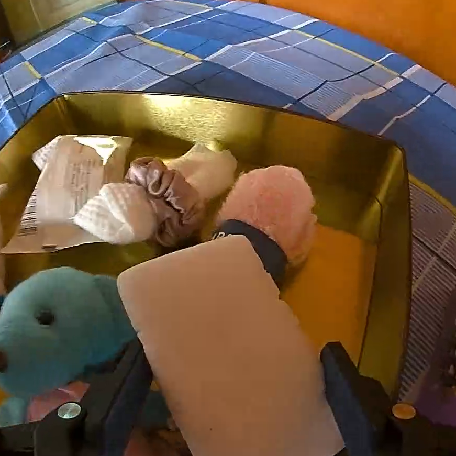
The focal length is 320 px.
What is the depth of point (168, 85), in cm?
29.3
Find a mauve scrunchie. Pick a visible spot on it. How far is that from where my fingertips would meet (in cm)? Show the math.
Where the fingertips would meet: at (237, 348), depth ≈ 12.9 cm
Mauve scrunchie: at (177, 203), depth ≈ 16.5 cm
Forward = object depth - fingertip depth = 16.5 - 12.9 = 3.6 cm
Right of the fingertips ≈ -3.1 cm
Down from the fingertips ≈ -6.6 cm
Total distance = √(forward² + right² + down²) = √(3.6² + (-3.1)² + (-6.6)²) = 8.1 cm
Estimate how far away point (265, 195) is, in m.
0.17
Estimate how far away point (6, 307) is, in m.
0.11
